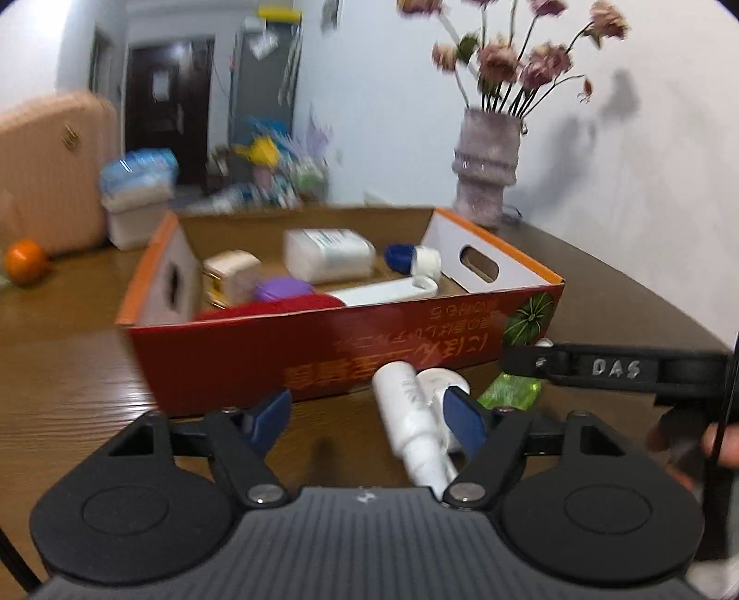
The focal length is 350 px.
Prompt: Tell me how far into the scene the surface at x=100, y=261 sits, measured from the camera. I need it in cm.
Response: 36 centimetres.

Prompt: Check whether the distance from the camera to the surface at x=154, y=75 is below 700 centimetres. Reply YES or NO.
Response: YES.

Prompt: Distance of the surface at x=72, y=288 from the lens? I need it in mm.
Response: 296 millimetres.

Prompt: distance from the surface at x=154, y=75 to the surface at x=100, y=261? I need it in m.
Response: 4.52 metres.

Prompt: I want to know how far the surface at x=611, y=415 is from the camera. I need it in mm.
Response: 223 millimetres.

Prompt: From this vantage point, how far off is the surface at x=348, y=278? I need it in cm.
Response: 36 centimetres.

